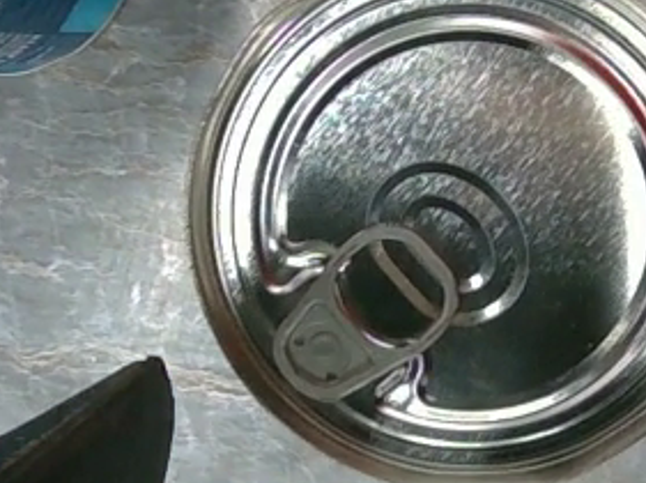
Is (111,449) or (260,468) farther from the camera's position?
(260,468)

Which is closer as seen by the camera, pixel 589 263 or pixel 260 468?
pixel 589 263

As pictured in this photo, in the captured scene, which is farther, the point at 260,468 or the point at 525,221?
the point at 260,468

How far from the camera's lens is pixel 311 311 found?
0.467ft

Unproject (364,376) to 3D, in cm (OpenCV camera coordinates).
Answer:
(0.7, 2.1, 14.3)

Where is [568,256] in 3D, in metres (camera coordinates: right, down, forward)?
(0.037, 0.002, 0.132)

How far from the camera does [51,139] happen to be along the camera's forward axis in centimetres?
26.3

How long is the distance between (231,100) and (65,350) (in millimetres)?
161

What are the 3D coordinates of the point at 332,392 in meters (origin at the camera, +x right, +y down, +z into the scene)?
(0.002, 0.024, 0.144)

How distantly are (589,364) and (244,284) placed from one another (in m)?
0.055

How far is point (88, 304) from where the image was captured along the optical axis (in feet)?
0.891

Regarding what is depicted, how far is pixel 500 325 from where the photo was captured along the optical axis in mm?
137

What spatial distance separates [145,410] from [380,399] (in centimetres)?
3.6

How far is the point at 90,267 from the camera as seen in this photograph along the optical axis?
269 millimetres

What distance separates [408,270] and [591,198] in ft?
0.098

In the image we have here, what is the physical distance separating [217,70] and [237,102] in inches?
4.55

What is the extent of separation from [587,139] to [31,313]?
0.645ft

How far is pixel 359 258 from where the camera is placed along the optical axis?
140 mm

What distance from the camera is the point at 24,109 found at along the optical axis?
0.263m

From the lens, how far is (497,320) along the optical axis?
13.7 centimetres

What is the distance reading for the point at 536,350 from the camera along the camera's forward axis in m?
0.136
